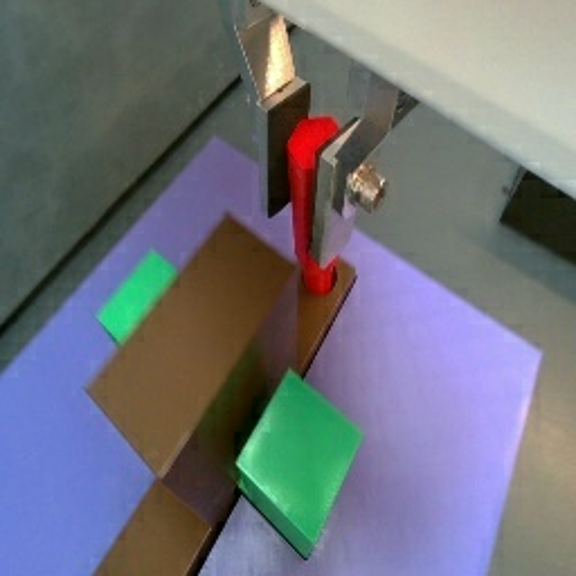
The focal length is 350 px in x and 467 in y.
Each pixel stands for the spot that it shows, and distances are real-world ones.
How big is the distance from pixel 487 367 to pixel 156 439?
6.51 inches

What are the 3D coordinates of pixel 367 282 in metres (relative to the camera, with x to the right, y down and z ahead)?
(0.050, -0.004, 0.204)

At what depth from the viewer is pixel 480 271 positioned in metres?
0.271

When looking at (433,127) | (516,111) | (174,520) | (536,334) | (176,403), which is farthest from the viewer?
(433,127)

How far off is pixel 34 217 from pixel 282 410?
25.0cm

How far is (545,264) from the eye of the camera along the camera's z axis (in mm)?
272

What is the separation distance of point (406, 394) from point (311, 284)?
0.063m

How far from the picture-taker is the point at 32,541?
5.97 inches

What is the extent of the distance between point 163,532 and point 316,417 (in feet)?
0.258

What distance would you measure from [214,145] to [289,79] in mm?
136

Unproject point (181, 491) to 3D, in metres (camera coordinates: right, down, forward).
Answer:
(-0.029, 0.044, 0.102)

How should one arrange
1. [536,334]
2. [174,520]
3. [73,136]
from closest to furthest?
[174,520] → [536,334] → [73,136]

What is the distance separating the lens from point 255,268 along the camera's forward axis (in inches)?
4.44

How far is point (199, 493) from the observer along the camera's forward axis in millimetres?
115

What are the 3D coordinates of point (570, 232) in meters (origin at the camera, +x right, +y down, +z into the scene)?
(0.216, -0.032, 0.260)

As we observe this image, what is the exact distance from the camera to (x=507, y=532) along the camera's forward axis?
19.7cm

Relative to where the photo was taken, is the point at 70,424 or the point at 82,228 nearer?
the point at 70,424

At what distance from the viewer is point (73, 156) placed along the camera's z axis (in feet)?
0.918

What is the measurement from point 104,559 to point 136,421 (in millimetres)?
81

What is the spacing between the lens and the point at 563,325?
250mm

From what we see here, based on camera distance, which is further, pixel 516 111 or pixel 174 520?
pixel 174 520

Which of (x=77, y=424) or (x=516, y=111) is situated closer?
(x=516, y=111)

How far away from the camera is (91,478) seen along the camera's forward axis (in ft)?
0.531
